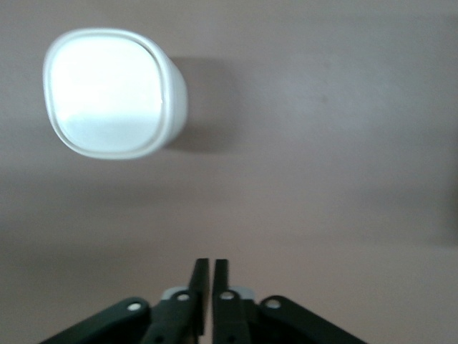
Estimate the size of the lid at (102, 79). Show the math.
True span ≈ 12.7 cm
Edges: (99, 29), (109, 157)
Span in the image = sqrt((109 - 99)^2 + (157 - 29)^2) = 128 px
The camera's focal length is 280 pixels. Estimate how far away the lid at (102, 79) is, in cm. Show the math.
Distance from the camera = focal length * true span / span in the image = 280 * 12.7 / 128 = 27.8 cm
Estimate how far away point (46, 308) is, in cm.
48.0
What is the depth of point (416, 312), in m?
0.462
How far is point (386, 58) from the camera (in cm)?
38.4
